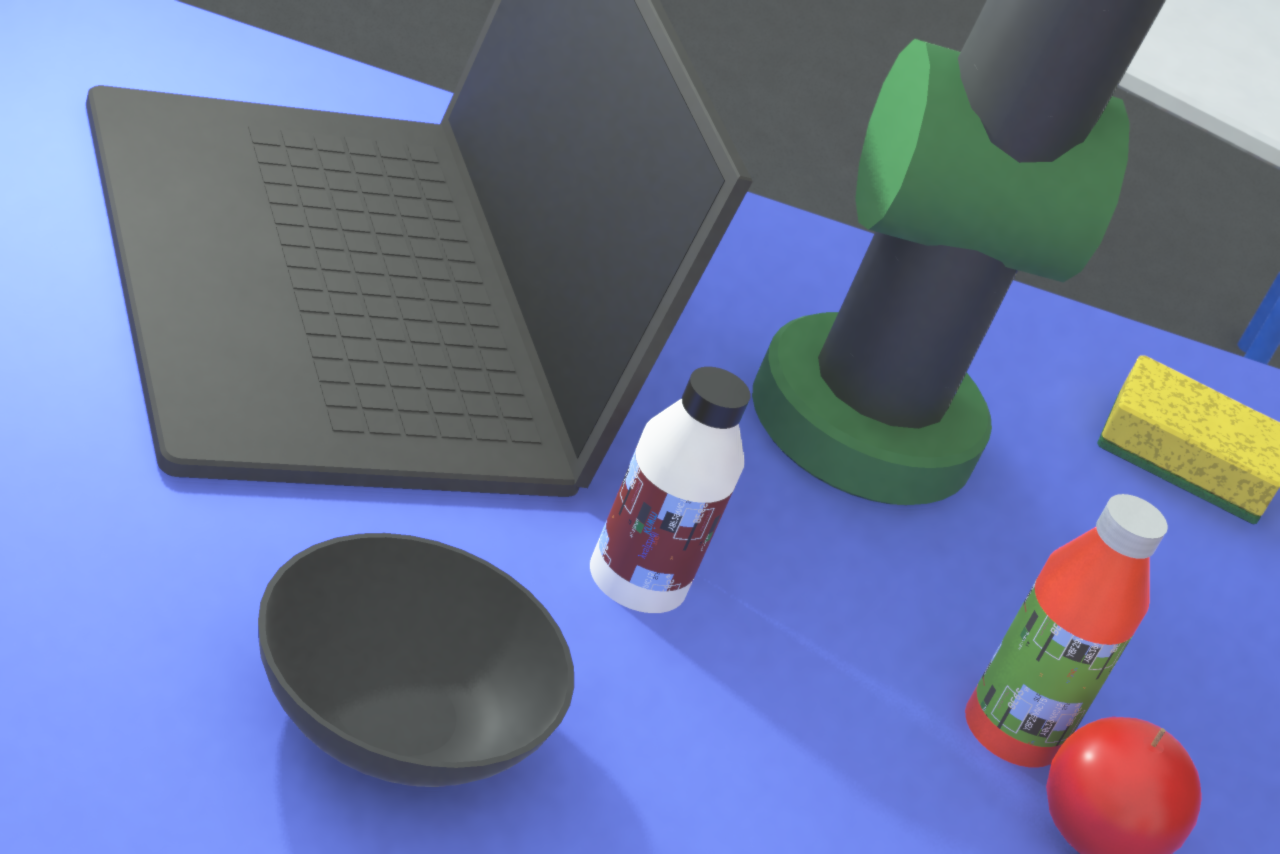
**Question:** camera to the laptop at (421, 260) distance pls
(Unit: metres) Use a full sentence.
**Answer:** The laptop at (421, 260) appears at a camera distance of 1.36 metres.

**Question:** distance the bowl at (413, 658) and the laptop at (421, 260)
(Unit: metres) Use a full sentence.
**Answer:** The direct distance between the bowl at (413, 658) and the laptop at (421, 260) works out to 0.30 metres.

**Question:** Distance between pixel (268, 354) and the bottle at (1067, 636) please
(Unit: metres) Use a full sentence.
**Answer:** A straight line from pixel (268, 354) to the bottle at (1067, 636) would be 0.42 metres long.

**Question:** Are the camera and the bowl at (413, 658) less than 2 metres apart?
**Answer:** yes

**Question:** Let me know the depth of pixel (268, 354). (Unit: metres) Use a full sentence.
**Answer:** The image puts pixel (268, 354) at a depth of 1.26 metres.

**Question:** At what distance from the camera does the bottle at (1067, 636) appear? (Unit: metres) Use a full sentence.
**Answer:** The camera sees the bottle at (1067, 636) at a depth of 1.16 metres.

